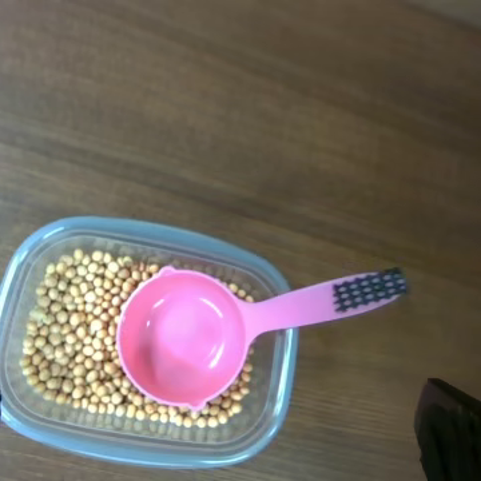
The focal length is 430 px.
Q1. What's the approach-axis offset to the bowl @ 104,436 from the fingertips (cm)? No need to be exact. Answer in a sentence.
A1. Only counting the approach direction, the bowl @ 104,436 is forward of the fingertip plane by 8 cm.

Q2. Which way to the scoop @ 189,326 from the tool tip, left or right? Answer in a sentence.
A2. To reach the scoop @ 189,326, the hand has to go left.

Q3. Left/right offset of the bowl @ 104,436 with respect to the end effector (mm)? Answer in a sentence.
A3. The lateral shift required before the jaws line up with the bowl @ 104,436 is 53 mm to the left.

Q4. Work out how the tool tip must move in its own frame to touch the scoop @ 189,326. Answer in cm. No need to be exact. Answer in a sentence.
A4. The hand-frame displacement from the fingertips to the scoop @ 189,326 is 1 cm to the left, 9 cm down and 15 cm forward.

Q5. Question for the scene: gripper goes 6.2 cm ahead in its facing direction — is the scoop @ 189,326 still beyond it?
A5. yes

